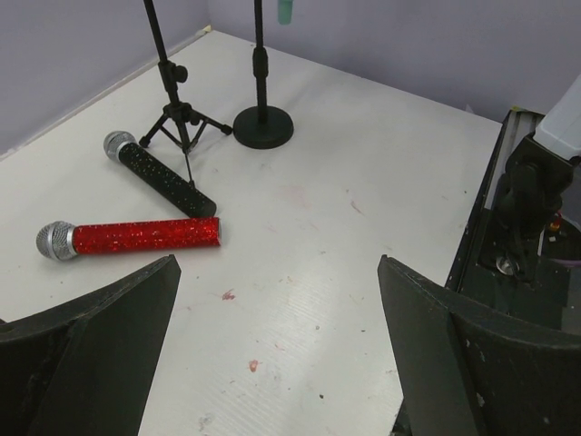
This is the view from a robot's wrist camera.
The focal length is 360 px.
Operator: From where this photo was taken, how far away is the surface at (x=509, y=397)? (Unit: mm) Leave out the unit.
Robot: 60
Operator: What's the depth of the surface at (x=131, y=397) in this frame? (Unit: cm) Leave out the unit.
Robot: 10.8
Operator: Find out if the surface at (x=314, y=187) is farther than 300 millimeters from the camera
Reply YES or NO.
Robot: YES
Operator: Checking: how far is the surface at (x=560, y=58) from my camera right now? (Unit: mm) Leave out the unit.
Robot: 612
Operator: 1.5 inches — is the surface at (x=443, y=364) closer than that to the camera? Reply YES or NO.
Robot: NO
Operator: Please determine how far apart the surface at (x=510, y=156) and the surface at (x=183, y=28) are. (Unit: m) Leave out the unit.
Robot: 0.774
